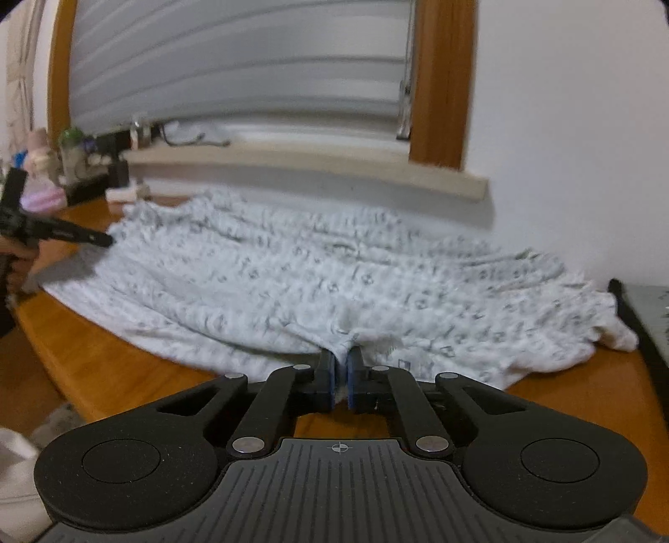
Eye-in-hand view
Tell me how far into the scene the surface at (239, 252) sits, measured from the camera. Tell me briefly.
Somewhere near 34.8 centimetres.
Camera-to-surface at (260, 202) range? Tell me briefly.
Its depth is about 53.3 centimetres.
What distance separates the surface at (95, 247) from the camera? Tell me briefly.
33.6 centimetres.
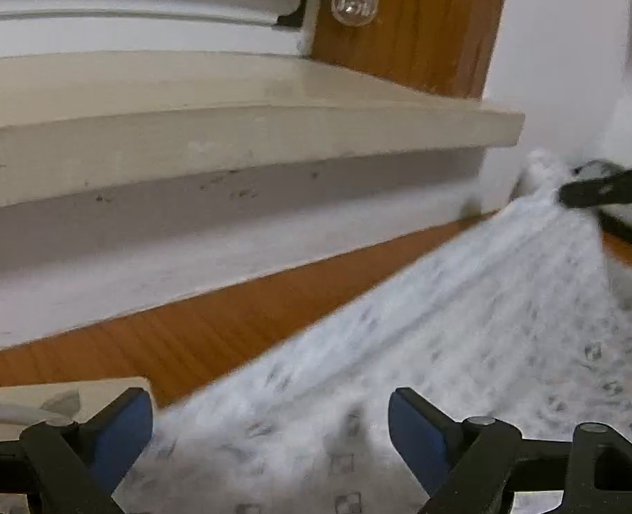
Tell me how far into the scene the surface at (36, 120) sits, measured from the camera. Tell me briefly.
Somewhere near 12.9 centimetres.
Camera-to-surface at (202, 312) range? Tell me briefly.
Its depth is about 25.2 centimetres.
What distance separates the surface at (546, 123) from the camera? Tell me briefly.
52.4 centimetres.
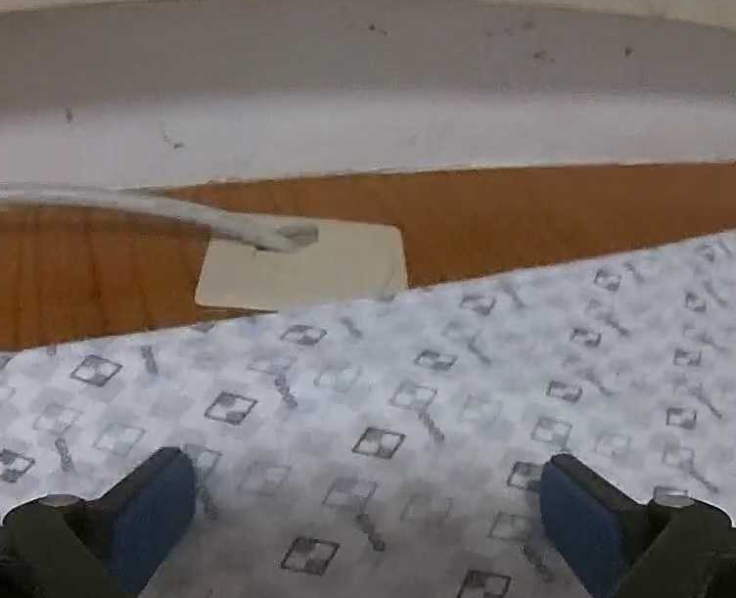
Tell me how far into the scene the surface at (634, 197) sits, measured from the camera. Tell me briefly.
Somewhere near 31.8 centimetres.
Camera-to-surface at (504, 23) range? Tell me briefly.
Its depth is about 28.7 centimetres.
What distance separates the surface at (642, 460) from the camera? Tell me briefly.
16.6 centimetres.
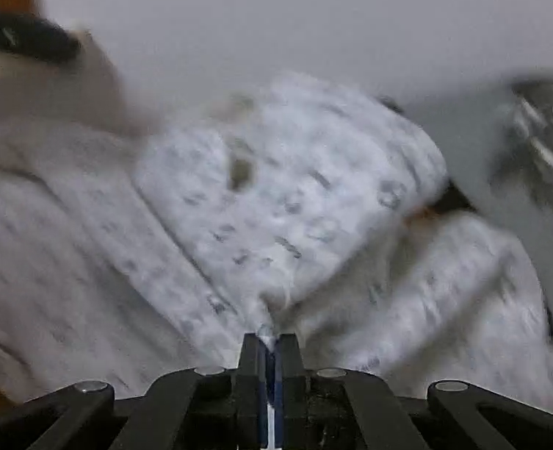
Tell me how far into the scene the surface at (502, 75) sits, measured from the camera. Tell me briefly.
Somewhere near 46.2 centimetres.
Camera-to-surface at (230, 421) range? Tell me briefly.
Its depth is about 8.8 centimetres.
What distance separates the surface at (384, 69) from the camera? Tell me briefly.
45.3 centimetres.
